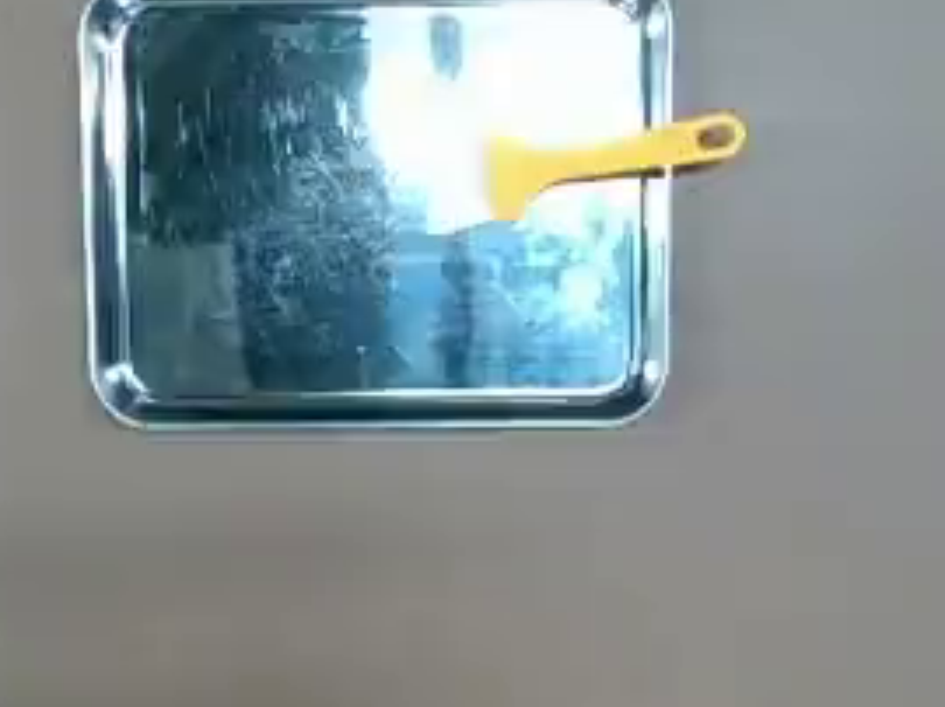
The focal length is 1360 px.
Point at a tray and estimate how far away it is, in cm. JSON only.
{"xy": [327, 250], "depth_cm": 63.5}
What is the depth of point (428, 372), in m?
0.64
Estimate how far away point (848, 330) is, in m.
0.63
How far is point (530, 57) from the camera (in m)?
0.62
